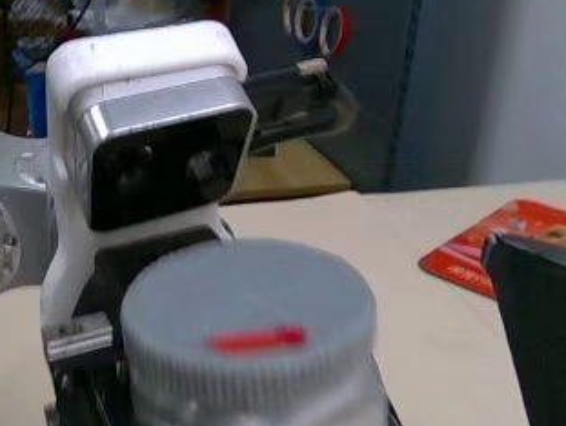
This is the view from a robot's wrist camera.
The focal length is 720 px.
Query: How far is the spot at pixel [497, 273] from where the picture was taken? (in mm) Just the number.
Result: 104
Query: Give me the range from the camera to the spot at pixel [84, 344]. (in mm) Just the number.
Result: 180
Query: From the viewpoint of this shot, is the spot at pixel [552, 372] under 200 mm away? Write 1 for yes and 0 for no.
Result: 1
